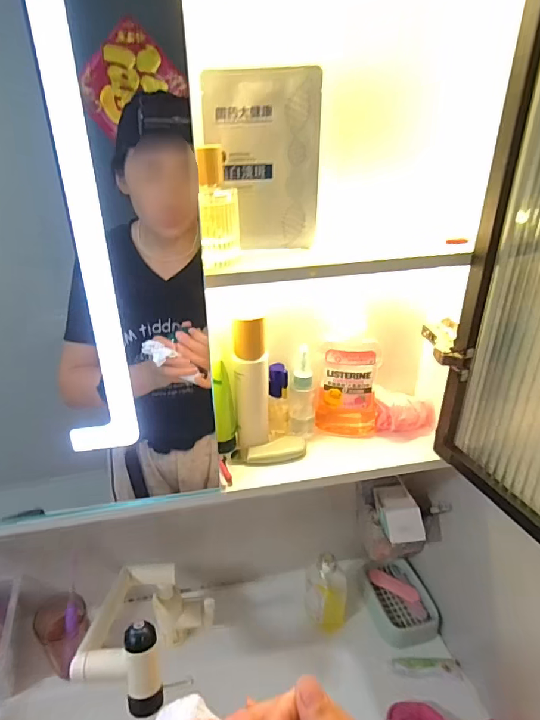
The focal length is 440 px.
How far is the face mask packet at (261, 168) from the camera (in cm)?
42.6
